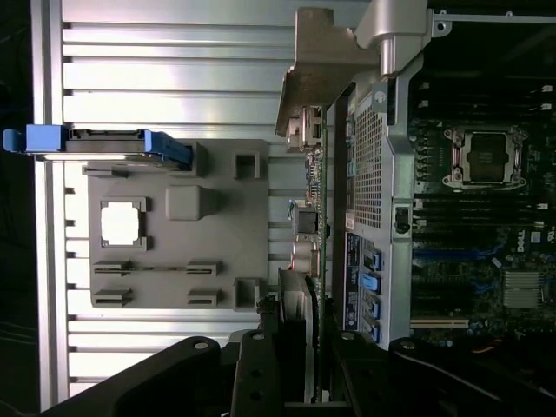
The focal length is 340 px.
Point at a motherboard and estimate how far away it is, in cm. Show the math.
Pixel: (483, 134)
Edge pixels: (482, 79), (482, 334)
Span in the image = 334 - 79 = 255 px
Real span ≈ 30.7 cm
Depth = focal length · real span / span in the image = 340 · 30.7 / 255 = 40.9 cm
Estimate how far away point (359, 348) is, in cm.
10.5
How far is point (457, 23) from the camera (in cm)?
25.4
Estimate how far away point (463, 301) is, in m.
0.413
